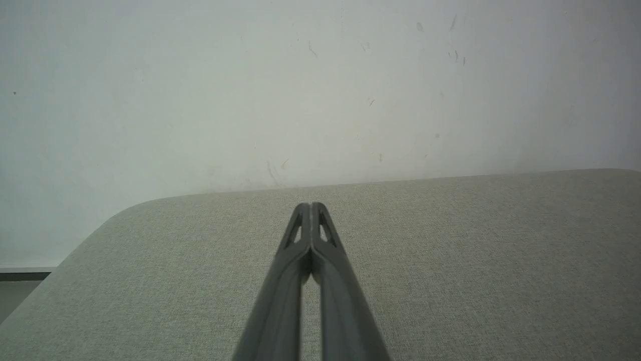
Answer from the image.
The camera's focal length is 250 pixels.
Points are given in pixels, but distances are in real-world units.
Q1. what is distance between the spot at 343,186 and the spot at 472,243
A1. 218 mm

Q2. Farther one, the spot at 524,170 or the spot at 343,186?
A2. The spot at 524,170

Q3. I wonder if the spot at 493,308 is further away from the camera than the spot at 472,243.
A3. Nope

